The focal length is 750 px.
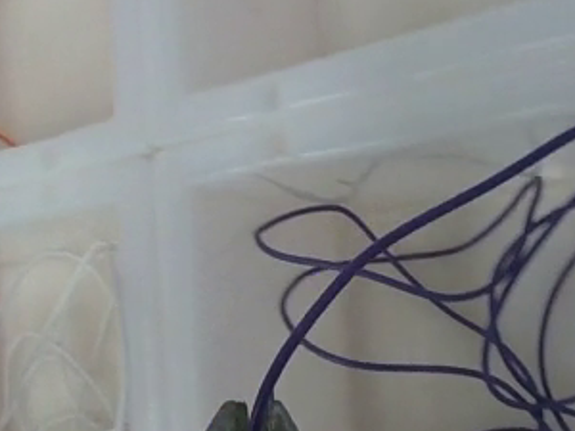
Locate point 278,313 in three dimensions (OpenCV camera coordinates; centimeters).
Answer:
(-0.2, 2.6, 20.1)

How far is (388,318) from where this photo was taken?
0.759ft

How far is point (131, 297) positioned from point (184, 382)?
0.087 feet

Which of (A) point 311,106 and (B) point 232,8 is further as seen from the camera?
(B) point 232,8

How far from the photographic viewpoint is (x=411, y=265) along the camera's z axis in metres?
0.23

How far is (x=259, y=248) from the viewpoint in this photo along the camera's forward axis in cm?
19.7

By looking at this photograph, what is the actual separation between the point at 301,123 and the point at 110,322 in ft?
0.51

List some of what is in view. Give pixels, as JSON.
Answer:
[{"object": "purple strand", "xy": [424, 215]}]

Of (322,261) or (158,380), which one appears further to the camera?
(322,261)

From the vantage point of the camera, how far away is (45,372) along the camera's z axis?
30.7 centimetres

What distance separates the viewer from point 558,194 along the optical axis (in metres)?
0.21

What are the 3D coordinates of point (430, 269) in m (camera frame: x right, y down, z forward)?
(0.043, 0.016, 0.226)

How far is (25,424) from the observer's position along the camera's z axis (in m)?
0.31

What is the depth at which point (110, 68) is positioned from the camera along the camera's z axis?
0.986 ft

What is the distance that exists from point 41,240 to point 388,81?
15.5cm

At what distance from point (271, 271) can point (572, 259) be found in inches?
3.23

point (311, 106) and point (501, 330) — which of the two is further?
point (501, 330)

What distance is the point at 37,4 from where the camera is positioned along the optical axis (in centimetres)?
32.4
